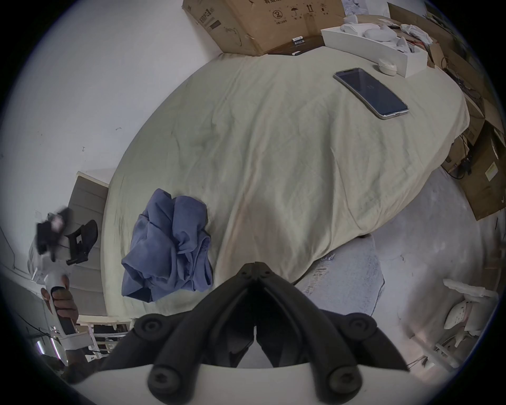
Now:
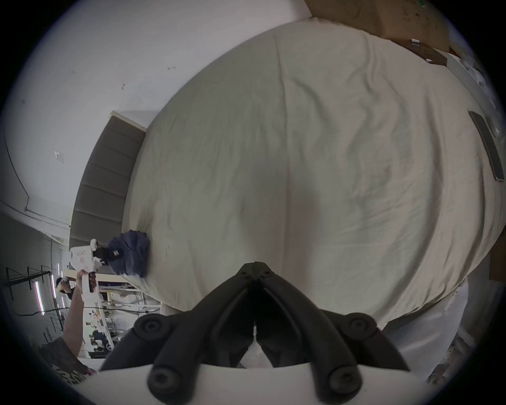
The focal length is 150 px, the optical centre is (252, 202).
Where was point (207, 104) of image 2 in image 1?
[138, 165]
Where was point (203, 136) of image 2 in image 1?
[134, 192]
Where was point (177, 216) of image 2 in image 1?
[125, 250]
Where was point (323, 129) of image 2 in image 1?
[176, 174]
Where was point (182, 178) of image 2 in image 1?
[126, 224]
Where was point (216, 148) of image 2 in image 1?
[138, 200]
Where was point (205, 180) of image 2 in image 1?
[134, 222]
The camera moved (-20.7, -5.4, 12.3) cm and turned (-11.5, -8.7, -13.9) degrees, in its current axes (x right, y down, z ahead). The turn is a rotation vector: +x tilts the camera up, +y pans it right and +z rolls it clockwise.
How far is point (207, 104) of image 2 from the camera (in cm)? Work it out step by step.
Same point in image 1: (138, 165)
Lens distortion: too large to triangulate
Estimated depth ~ 41.1 cm
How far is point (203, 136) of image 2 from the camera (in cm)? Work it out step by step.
Same point in image 1: (134, 192)
Lens distortion: too large to triangulate
Estimated depth ~ 35.2 cm
